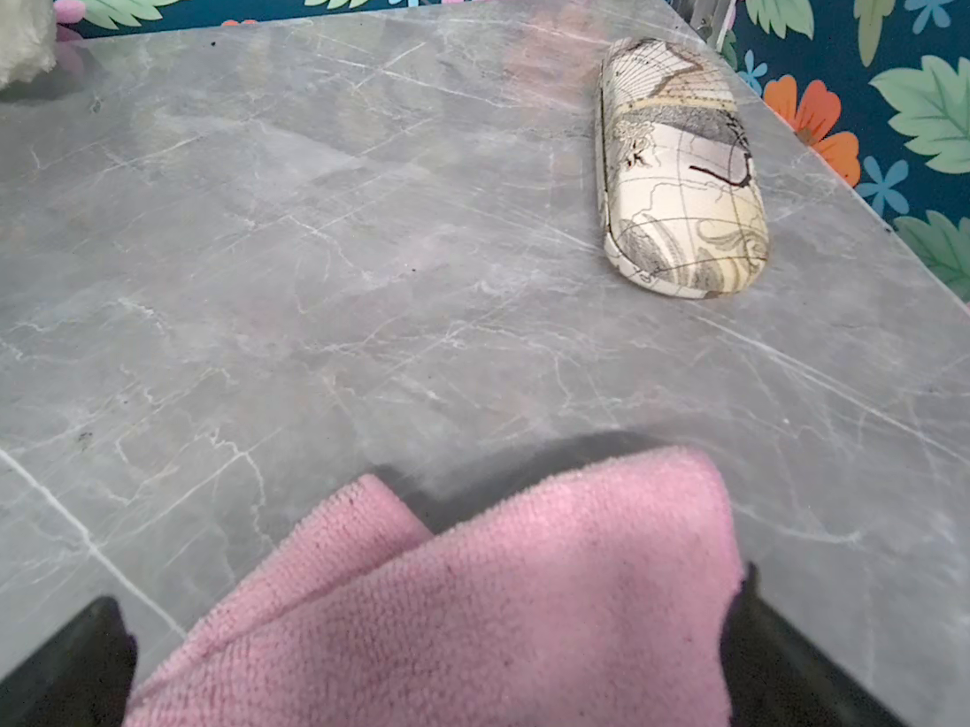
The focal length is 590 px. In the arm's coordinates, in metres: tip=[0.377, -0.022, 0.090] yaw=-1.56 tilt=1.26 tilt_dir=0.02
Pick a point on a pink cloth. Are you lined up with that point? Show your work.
Pink cloth: pixel (476, 677)
Where the gripper would land if lowered straight down: (412, 705)
Error right in the picture ~ 0.014 m
Error up in the picture ~ 0.005 m
Picture right, in the arm's axes = (cos(yaw), sin(yaw)) = (cos(-1.56), sin(-1.56)) = (0.011, -1.000)
Picture up, in the arm's axes = (-sin(yaw), cos(yaw)) = (1.000, 0.011)
Move = error right * picture right + error up * picture up = 0.014 * (0.011, -1.000) + 0.005 * (1.000, 0.011) = (0.005, -0.014) m
Target = tip + move = (0.377, -0.022) + (0.005, -0.014) = (0.382, -0.036) m
Distance to move = sqrt(0.005**2 + (-0.014)**2) = 0.015 m
Lined up (within 0.02 m)? 0.015 < 0.02, so yes
